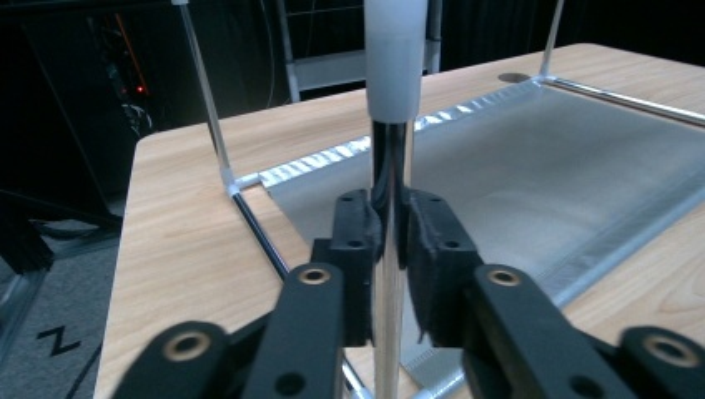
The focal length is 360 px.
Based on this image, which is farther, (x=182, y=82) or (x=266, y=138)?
(x=182, y=82)

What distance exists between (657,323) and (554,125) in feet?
0.897

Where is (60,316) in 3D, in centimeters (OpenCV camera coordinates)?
(-83.5, 33.2, 102.2)

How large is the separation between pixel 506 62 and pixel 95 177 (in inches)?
49.27

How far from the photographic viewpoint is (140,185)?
37.9 centimetres

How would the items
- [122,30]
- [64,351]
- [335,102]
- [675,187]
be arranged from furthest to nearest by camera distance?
[122,30] > [64,351] > [335,102] > [675,187]

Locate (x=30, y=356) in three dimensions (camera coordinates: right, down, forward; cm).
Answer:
(-83.0, 40.2, 92.5)

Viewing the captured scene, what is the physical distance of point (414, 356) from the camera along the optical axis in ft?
0.678

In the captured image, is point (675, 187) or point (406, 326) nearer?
point (406, 326)

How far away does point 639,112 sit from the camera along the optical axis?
0.443 meters

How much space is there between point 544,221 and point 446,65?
2.189 meters

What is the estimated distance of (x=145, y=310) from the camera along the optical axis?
24.7 cm

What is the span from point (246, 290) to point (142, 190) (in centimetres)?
19.7

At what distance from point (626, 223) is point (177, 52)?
167.7 cm

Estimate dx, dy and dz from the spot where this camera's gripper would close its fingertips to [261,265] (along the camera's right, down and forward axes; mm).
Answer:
(-79, 42, 161)

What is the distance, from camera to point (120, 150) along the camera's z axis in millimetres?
1265

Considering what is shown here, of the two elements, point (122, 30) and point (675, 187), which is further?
point (122, 30)

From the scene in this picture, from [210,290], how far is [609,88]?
0.571 m

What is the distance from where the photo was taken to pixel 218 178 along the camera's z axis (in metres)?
0.379

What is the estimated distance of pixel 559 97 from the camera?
49.5 cm

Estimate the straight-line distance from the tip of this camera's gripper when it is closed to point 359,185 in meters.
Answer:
0.238

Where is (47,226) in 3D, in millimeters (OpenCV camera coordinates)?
(-1030, 89, 1206)

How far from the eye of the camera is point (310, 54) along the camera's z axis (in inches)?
70.68

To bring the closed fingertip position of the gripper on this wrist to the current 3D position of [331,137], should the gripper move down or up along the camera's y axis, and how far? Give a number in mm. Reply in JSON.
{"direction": "up", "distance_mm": 84}

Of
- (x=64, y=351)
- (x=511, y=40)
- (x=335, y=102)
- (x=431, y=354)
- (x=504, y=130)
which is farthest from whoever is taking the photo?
(x=511, y=40)

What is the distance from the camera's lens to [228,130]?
474 millimetres

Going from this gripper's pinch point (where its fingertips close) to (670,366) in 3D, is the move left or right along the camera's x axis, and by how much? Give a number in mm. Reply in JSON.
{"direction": "right", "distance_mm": 37}
